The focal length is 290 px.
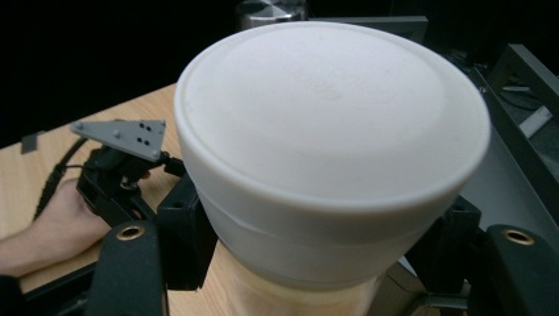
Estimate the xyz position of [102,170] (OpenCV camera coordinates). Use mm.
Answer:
(-155, 11, 249)

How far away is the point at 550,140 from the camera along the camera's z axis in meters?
1.41

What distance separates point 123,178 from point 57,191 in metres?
0.07

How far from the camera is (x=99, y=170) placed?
24.9 cm

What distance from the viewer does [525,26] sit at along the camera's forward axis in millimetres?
1619

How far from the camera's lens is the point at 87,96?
1.878 feet

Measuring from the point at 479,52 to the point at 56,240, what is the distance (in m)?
2.29

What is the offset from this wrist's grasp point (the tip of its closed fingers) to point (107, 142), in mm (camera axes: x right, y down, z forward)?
(-150, -19, 122)

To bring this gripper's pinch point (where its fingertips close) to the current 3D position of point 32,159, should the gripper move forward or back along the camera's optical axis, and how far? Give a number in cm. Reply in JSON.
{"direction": "forward", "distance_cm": 26.3}

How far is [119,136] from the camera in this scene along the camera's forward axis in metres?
0.24

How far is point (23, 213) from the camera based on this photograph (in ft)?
1.05

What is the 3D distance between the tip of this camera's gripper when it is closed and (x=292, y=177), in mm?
66

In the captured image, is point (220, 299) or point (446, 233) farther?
point (220, 299)

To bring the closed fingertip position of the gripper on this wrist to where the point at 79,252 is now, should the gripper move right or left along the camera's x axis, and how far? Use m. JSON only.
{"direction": "left", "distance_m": 0.192}

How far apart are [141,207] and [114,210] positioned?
0.03m

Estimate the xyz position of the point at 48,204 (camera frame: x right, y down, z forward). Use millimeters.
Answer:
(-221, 45, 272)

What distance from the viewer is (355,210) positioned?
0.145ft

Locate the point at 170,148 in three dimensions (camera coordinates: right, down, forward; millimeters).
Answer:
(-157, -14, 414)

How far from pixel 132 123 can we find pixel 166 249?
21.1cm

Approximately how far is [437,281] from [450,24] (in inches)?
87.34

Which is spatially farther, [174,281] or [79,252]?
[79,252]

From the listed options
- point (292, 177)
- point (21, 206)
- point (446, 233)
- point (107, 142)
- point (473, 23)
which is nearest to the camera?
point (292, 177)

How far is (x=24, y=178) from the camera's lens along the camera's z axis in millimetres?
354

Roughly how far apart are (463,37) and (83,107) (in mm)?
2115

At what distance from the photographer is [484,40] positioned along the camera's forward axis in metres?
1.77

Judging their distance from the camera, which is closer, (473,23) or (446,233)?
(446,233)

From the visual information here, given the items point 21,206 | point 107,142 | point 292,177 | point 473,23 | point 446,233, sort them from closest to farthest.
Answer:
1. point 292,177
2. point 446,233
3. point 107,142
4. point 21,206
5. point 473,23
